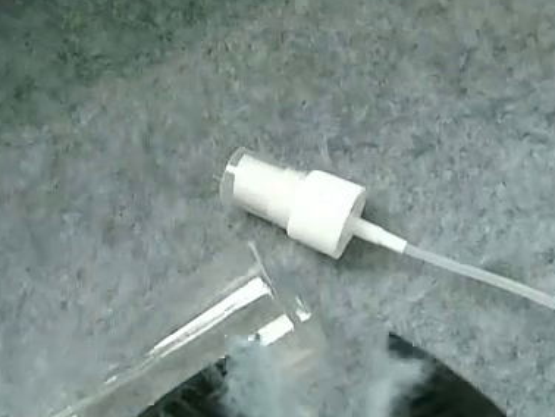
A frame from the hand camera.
[request] How far does the spot at (554, 100) lie from the point of view of this shot? Use a full sentence.
[reply] As far as I can tell, the spot at (554, 100) is 207 millimeters from the camera.
[request] How far is the spot at (8, 112) from me, looking through this camera? Use a full sentence.
[reply] The z-distance from the camera to the spot at (8, 112) is 241 millimeters.
[request] Is the distance from the camera to the spot at (472, 329) greater than the distance to the spot at (144, 22)?
[reply] no
